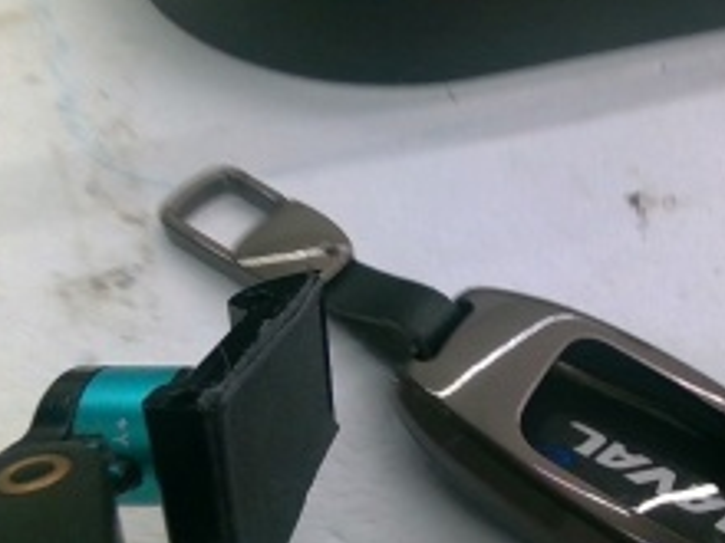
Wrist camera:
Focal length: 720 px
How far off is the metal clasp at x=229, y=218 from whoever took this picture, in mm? Its depth is about 166 millimeters.
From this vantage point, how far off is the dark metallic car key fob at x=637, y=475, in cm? I'd say 11.0 centimeters.
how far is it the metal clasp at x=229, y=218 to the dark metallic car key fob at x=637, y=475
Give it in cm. 10.2 centimeters or so.
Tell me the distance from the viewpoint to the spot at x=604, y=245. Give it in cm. Close to 15.9 centimeters.
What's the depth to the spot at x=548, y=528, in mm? The spot at x=548, y=528 sits about 107 millimeters away.
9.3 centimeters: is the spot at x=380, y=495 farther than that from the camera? Yes
